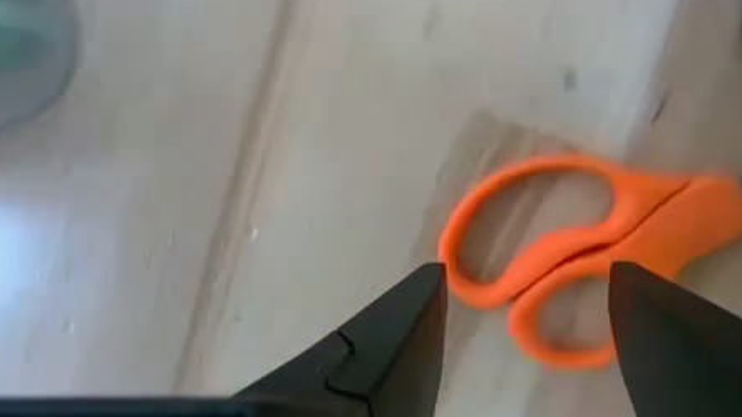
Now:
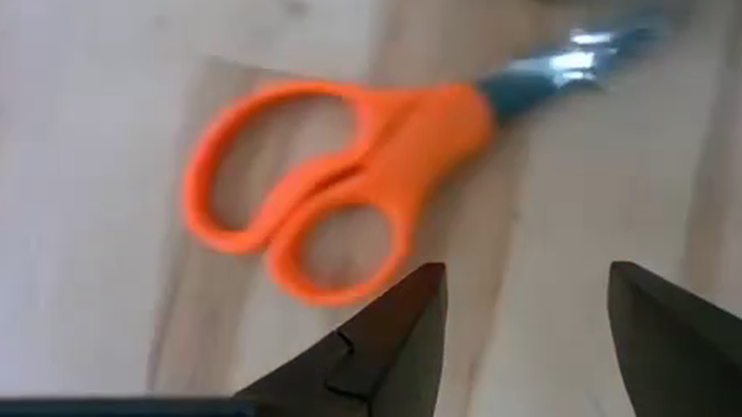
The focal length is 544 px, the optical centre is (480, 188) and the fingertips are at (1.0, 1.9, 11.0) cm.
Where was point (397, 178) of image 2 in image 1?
[646, 260]
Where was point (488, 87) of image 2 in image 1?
out of view
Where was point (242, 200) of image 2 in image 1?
[491, 258]
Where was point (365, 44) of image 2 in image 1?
[633, 119]
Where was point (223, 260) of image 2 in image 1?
[462, 309]
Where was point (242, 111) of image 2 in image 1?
[502, 178]
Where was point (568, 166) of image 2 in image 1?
out of view
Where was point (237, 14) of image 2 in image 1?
[513, 76]
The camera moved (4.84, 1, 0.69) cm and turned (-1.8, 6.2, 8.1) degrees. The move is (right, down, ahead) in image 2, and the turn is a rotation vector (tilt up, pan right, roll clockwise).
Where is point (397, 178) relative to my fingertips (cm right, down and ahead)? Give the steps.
In image 1: (646, 260)
Lens distortion: small
Corrected for the turn = (646, 260) rotated by (1.8, -6.2, -8.1) degrees = (590, 222)
Parallax in x = 590 − 397 = 193 px
Pixels from centre = 590 − 480 = 110 px
Depth = (focal length × move right − pixels from centre × move ahead) / parallax = (544 × 4.84 − 110 × 0.69) / 193 = (2632.96 − 75.9) / 193 = 2557.06 / 193 = 13.2 cm
Right of the camera = (x − centre x) × depth / focal length = (397 − 480) × 13.2 / 544 = -2.0 cm
Down from the camera = (y − centre y) × depth / focal length = (178 − 188) × 13.2 / 544 = -0.2 cm
From the fingertips = (right, down, depth) − fingertips = (-2.0, -0.2, 13.2) − (1.0, 1.9, 11.0) = (-3.0, -2.1, 2.2) cm
Between the fingers? no
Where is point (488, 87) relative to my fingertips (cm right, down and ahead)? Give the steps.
In image 1: out of view, so can't triangulate
Estimated depth ≈ 13.3 cm
Right of the camera = (x − centre x) × depth / focal length = (488 − 480) × 13.3 / 544 = 0.2 cm
Down from the camera = (y − centre y) × depth / focal length = (87 − 188) × 13.3 / 544 = -2.5 cm
From the fingertips = (right, down, depth) − fingertips = (0.2, -2.5, 13.3) − (1.0, 1.9, 11.0) = (-0.8, -4.4, 2.3) cm
Between the fingers? no
